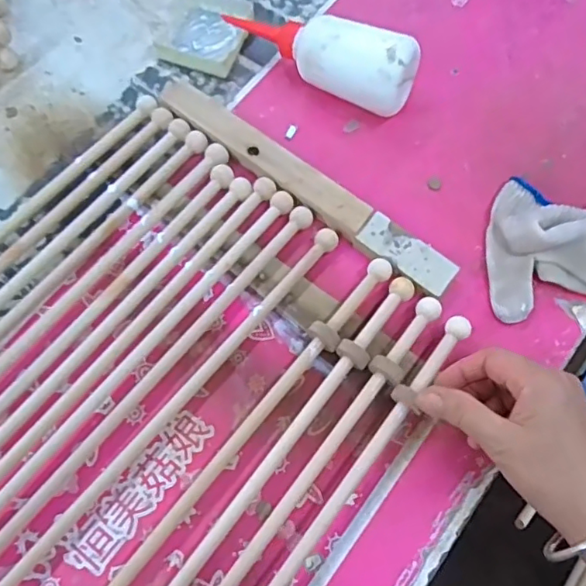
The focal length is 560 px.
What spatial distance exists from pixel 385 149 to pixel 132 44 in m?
0.254

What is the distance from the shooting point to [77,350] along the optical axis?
0.429 m

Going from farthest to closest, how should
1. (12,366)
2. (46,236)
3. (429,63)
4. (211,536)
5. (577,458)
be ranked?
(429,63) → (46,236) → (12,366) → (211,536) → (577,458)

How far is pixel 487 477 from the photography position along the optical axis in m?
0.390

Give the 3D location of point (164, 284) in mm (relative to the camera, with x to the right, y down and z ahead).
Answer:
(-101, -7, 448)

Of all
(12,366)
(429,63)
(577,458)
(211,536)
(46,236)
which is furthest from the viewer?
(429,63)

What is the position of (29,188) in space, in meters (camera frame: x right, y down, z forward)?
(-0.221, -0.087, 0.483)

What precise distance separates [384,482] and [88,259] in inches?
11.39

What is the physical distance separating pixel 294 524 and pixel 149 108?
0.361 metres

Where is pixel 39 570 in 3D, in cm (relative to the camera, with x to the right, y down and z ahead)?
(-17.1, 18.7, 37.3)

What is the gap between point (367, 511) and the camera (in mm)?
389

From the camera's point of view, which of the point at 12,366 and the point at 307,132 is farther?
the point at 307,132

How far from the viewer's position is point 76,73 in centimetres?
52.8

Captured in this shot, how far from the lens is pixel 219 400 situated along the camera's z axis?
0.417 m

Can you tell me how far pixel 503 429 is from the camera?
0.342 metres

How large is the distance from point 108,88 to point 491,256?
14.42 inches

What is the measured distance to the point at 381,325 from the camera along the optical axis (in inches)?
16.50

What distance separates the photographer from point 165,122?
0.493 m

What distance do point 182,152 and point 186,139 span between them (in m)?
0.012

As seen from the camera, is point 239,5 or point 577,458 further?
point 239,5

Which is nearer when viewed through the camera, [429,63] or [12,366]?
[12,366]

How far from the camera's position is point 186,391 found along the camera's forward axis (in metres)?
0.419

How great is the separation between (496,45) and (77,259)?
0.422 meters
